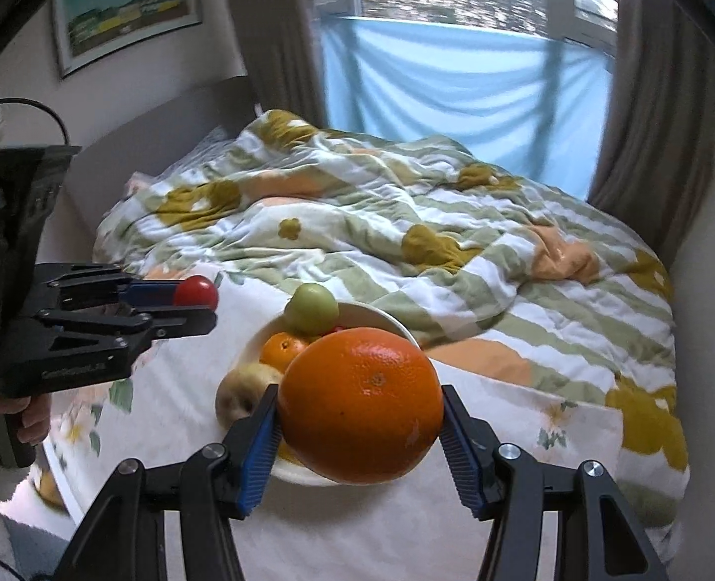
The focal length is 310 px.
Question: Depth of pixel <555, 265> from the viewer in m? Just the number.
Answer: 0.634

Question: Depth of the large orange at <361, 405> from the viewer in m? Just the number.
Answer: 0.085

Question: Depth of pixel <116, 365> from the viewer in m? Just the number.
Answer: 0.101

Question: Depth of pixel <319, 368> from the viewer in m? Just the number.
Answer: 0.095

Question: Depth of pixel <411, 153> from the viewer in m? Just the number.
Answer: 1.062

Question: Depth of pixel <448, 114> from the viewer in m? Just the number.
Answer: 1.189

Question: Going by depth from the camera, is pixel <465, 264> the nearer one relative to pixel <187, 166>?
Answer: yes

